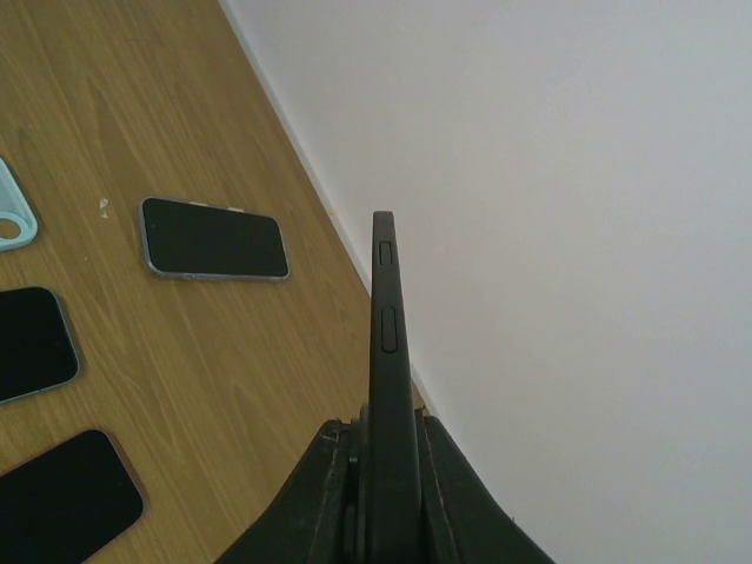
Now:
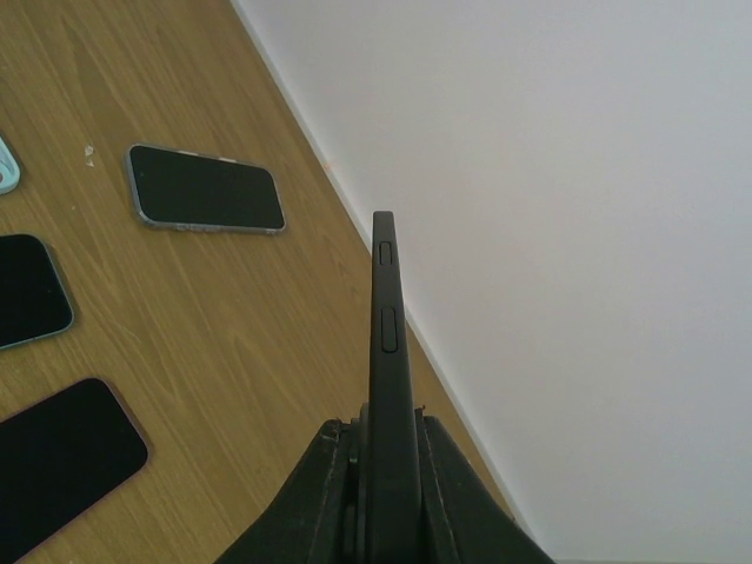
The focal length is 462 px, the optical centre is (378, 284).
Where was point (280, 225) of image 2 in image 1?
[284, 273]
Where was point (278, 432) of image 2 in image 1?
[273, 483]
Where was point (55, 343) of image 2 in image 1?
[60, 394]
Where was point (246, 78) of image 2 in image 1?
[257, 129]
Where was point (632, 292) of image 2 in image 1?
[628, 349]
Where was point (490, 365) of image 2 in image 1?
[487, 414]
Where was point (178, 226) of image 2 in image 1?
[185, 276]
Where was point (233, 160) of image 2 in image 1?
[241, 210]
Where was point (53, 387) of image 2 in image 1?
[55, 439]
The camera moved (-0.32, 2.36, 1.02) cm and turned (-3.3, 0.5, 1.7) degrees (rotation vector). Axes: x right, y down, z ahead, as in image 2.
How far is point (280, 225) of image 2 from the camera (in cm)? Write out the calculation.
Match in image 1: (284, 273)
Lens distortion: small
Without the rotation = (284, 273) rotated by (3.3, -0.5, -1.7) degrees = (279, 249)
Shift in y = 249 - 225 = 24 px
Pixels from centre = 249 - 284 = -35 px
Depth = (focal length * move down - pixels from centre * move ahead) / shift = (462 * 2.36 - (-35) * 1.02) / 24 = (1090.32 - (-35.7)) / 24 = 1126.02 / 24 = 46.9 cm
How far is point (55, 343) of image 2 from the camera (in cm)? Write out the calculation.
Match in image 1: (60, 394)
Lens distortion: small
Without the rotation = (60, 394) rotated by (3.3, -0.5, -1.7) degrees = (61, 376)
Shift in y = 376 - 343 = 33 px
Pixels from centre = 376 - 284 = 92 px
Depth = (focal length * move down - pixels from centre * move ahead) / shift = (462 * 2.36 - 92 * 1.02) / 33 = (1090.32 - 93.84) / 33 = 996.48 / 33 = 30.2 cm
